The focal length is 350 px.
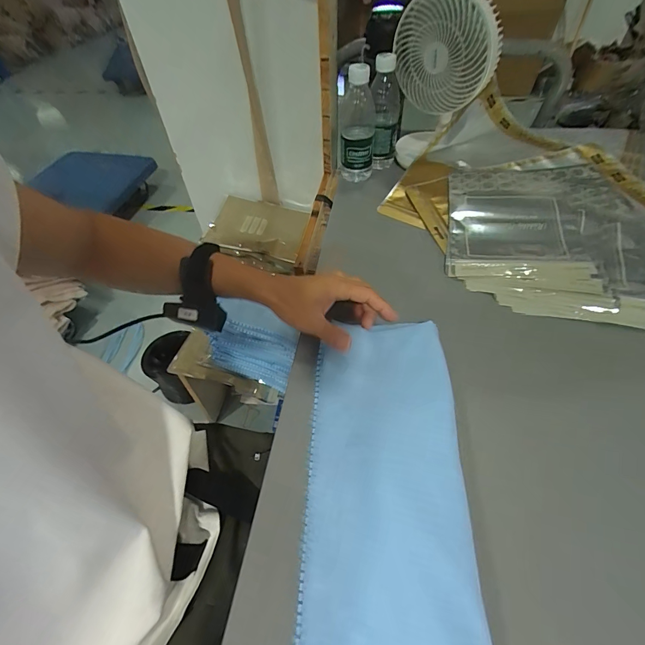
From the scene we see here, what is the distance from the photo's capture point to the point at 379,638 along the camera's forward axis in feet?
0.829

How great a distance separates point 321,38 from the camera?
511mm

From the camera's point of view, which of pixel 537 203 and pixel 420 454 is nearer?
pixel 420 454

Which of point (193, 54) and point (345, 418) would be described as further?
point (193, 54)

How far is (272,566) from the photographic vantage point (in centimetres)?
38.0

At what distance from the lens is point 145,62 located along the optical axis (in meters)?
0.626

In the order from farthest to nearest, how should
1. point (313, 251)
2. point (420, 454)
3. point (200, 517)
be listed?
point (313, 251) → point (200, 517) → point (420, 454)

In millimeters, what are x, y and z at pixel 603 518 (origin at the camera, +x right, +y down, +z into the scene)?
(265, 185, 334)

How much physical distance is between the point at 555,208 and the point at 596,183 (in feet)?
0.380

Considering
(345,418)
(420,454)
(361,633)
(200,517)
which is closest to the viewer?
(361,633)

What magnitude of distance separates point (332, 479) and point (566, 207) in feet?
1.762

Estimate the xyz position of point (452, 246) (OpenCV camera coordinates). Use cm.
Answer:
(19.5, -11.4, 53.3)

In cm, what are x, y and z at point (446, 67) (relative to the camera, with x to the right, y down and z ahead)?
(18.9, -38.8, 53.9)

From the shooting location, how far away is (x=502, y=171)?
61.3cm

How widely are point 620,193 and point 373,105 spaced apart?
1.384 feet

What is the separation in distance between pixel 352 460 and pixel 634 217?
555 millimetres

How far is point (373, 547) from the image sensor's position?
0.931 feet

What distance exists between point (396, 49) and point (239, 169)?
36.2 cm

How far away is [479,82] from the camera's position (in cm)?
55.4

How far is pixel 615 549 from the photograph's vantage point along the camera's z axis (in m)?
0.324

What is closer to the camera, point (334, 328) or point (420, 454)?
point (420, 454)

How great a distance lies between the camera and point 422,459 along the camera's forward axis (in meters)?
0.320

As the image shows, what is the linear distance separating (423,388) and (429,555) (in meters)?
0.144
